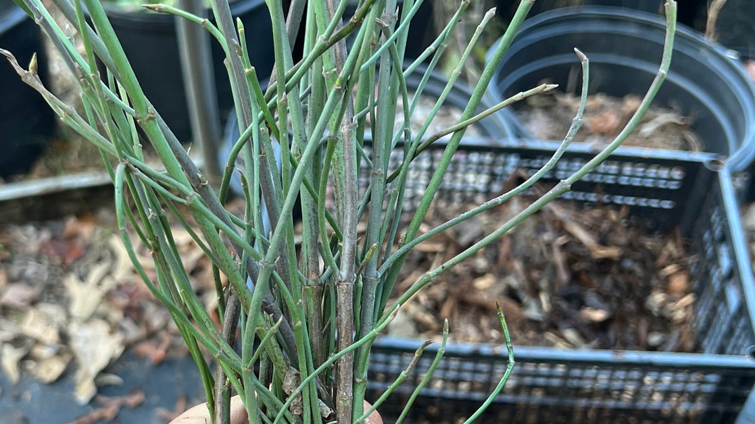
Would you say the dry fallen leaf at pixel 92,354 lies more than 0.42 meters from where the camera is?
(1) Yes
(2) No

(1)

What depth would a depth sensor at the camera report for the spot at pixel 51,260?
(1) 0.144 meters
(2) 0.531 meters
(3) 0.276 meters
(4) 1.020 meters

(4)

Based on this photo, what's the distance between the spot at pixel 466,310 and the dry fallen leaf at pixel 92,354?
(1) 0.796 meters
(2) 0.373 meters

(2)

